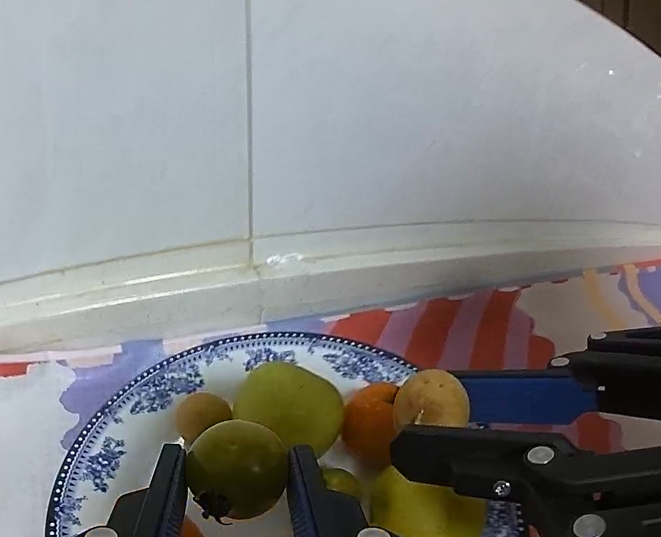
1. Depth estimate for point (45, 471), please. Use meters.
0.164m
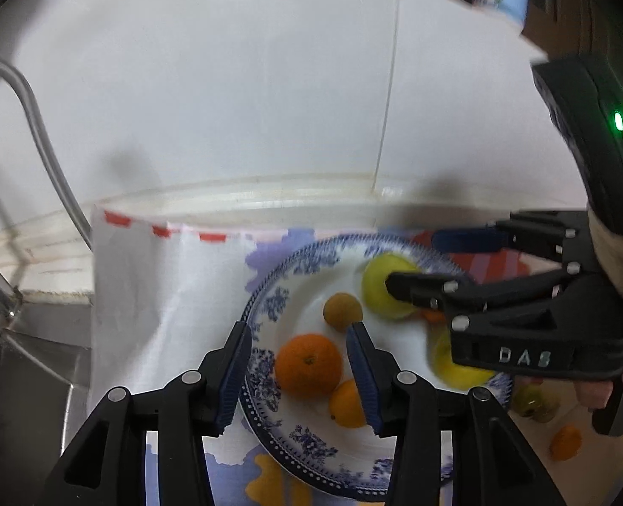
2. Depth estimate for point (416, 404), please. Use meters.
0.061m
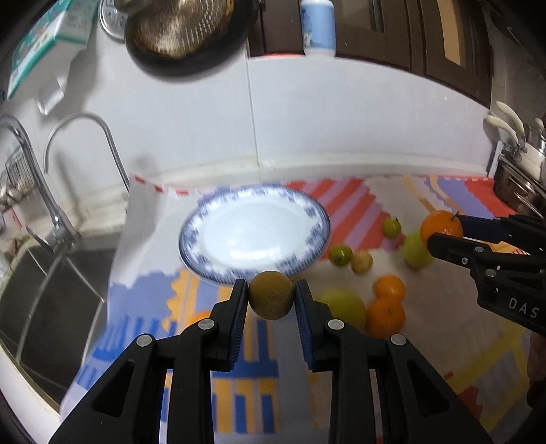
3. Depth estimate for point (266, 209), please. Use meters.
0.341m
